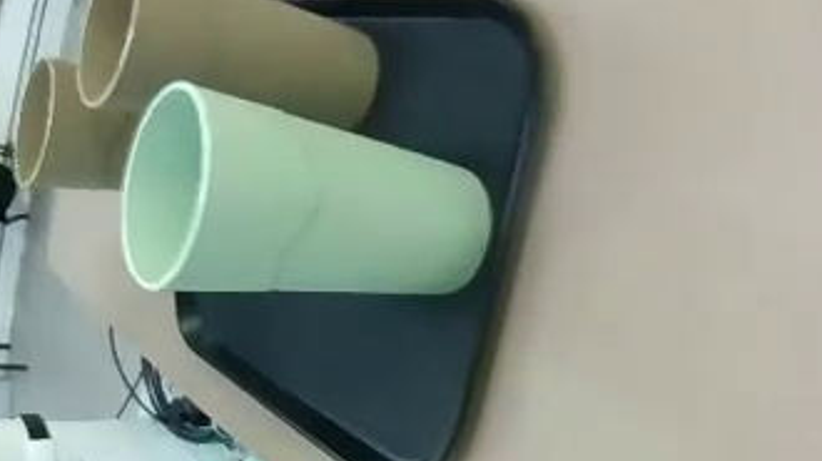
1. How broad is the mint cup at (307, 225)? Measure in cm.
7.4cm
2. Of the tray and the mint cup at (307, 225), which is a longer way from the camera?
The tray
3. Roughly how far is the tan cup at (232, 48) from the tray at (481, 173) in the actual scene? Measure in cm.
14.5cm
